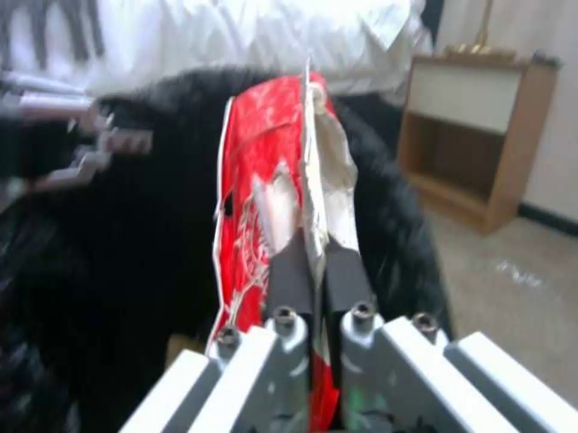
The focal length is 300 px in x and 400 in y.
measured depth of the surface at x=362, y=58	101.2 centimetres
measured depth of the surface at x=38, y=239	18.3 centimetres
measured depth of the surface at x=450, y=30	133.6 centimetres
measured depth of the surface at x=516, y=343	64.4 centimetres
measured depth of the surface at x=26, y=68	52.2 centimetres
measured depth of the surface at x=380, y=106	122.0 centimetres
